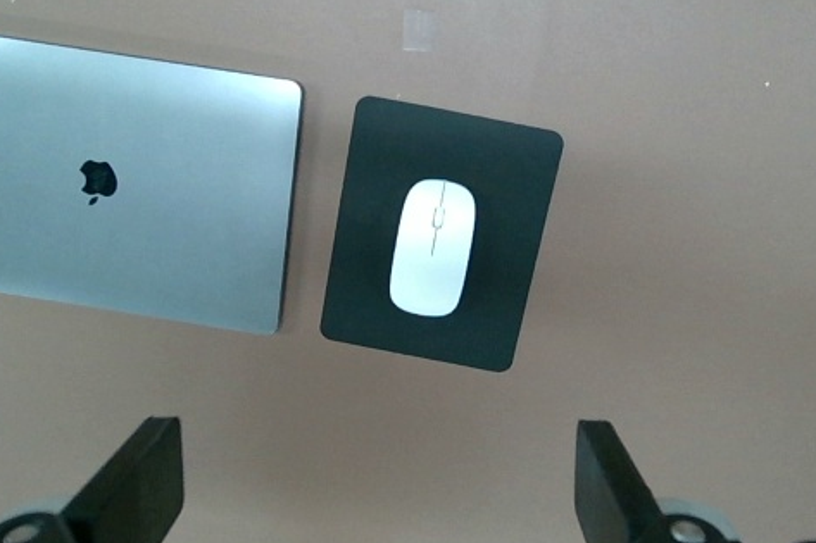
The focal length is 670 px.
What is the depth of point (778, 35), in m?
0.494
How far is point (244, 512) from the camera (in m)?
0.604
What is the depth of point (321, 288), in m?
0.554
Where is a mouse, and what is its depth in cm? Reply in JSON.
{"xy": [430, 261], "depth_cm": 51.9}
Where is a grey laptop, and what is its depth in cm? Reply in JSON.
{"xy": [100, 180], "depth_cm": 53.1}
